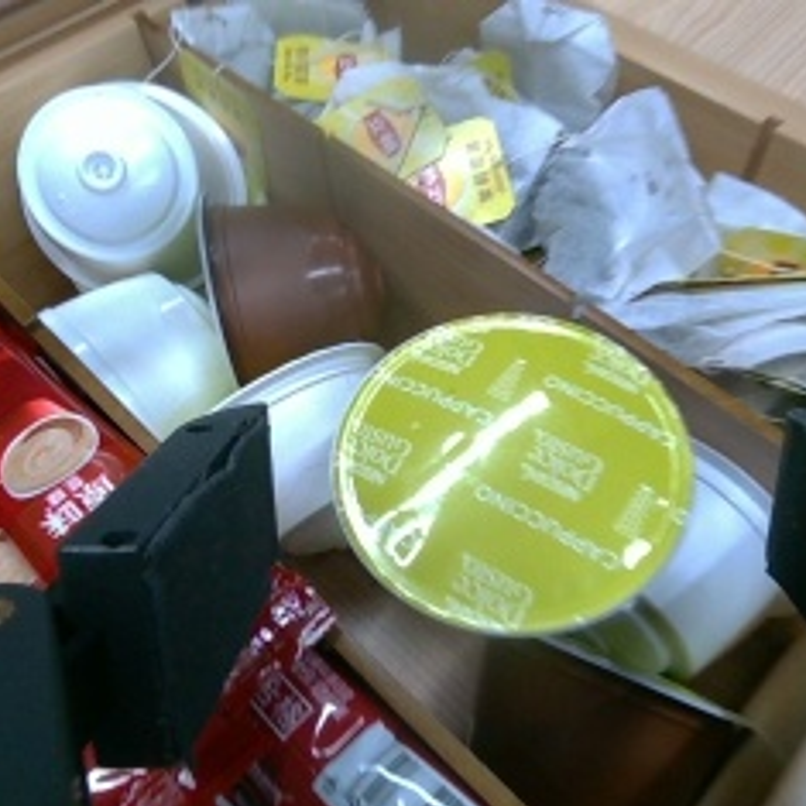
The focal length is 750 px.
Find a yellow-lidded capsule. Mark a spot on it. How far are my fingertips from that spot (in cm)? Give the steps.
Where the fingertips would meet: at (512, 461), depth ≈ 11.4 cm
Yellow-lidded capsule: at (512, 468), depth ≈ 10.7 cm
Forward = object depth − fingertip depth = 10.7 − 11.4 = -0.7 cm
Right of the fingertips ≈ 0.0 cm
Down from the fingertips ≈ 0.1 cm
Straight-line distance = √(forward² + right² + down²) = √((-0.7)² + 0.0² + 0.1²) = 0.7 cm
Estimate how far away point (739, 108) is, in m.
0.164
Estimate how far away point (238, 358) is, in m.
0.148
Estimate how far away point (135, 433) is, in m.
0.122
